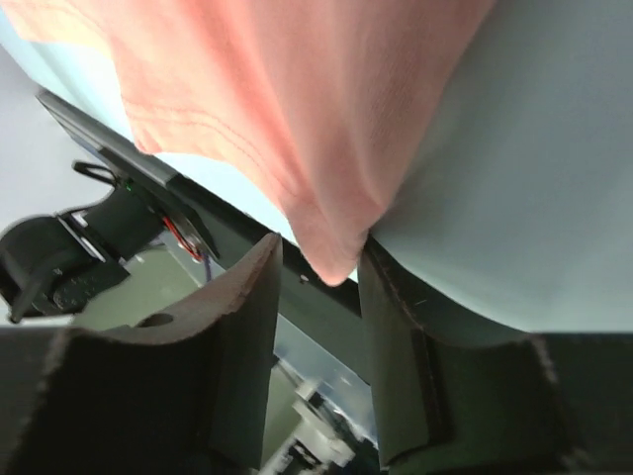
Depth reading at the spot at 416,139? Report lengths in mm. Around 89 millimeters.
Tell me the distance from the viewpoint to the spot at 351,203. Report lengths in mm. Around 119 millimeters.
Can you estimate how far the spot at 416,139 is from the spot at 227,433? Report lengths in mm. Around 80 millimeters.
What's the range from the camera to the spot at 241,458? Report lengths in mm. Around 97 millimeters.
